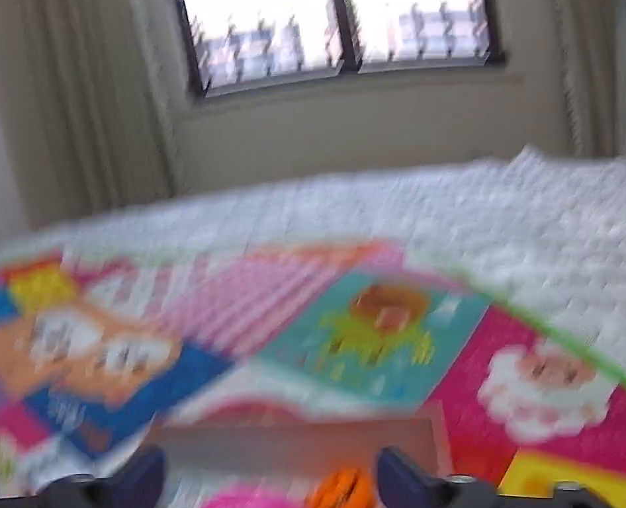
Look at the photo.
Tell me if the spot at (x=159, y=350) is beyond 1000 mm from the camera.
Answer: no
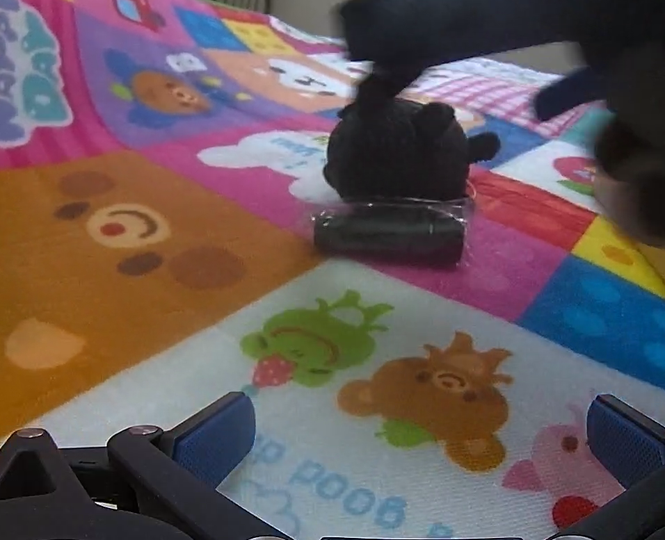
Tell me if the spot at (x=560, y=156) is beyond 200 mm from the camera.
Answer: yes
